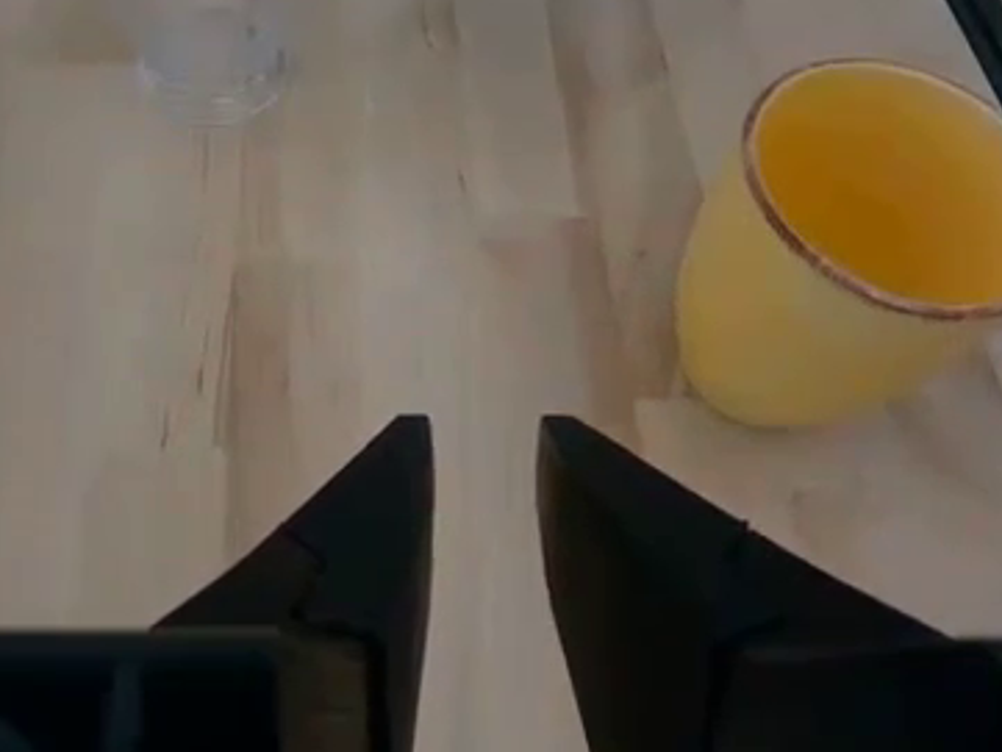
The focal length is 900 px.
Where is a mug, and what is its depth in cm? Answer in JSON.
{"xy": [889, 231], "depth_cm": 28.8}
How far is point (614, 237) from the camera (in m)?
0.354
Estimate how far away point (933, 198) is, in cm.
27.1
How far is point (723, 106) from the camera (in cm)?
39.5
